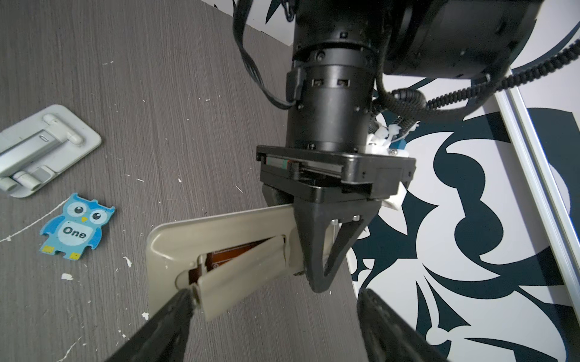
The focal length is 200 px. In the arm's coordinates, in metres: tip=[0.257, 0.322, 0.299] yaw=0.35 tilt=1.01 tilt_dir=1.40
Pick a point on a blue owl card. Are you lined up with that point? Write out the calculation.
Blue owl card: at (73, 231)
Going straight down, the gripper lands at: (238, 292)
Offset right in the image ≈ -0.102 m
Offset up in the image ≈ 0.051 m
Image right, in the arm's axes = (cos(yaw), sin(yaw)) = (cos(0.35), sin(0.35)) = (0.939, 0.343)
Image up, in the arm's axes = (-sin(yaw), cos(yaw)) = (-0.343, 0.939)
Move = offset right * image right + offset up * image up = -0.102 * (0.939, 0.343) + 0.051 * (-0.343, 0.939) = (-0.113, 0.013) m
Target = tip + move = (0.257, 0.322) + (-0.113, 0.013) = (0.144, 0.335) m
Distance to move = sqrt((-0.113)^2 + 0.013^2) = 0.114 m
Lined up (within 0.02 m)? 0.114 >= 0.02, so no
